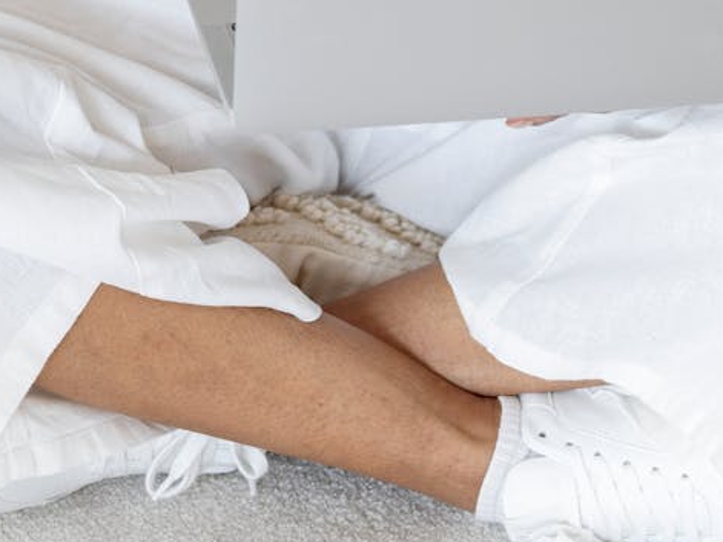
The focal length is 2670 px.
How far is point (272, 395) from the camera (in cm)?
170.5
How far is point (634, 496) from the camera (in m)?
1.740
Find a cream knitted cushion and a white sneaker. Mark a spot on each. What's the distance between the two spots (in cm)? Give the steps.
Cream knitted cushion: at (336, 243), depth ≈ 182.6 cm
White sneaker: at (659, 501), depth ≈ 173.6 cm
Offset across the image ≈ 27.2 cm
Depth offset = 182.6 − 173.6 = 9.0 cm
Total distance = √(offset across the image² + depth offset²) = √(27.2² + 9.0²) = 28.7 cm
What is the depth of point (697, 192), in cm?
166.2
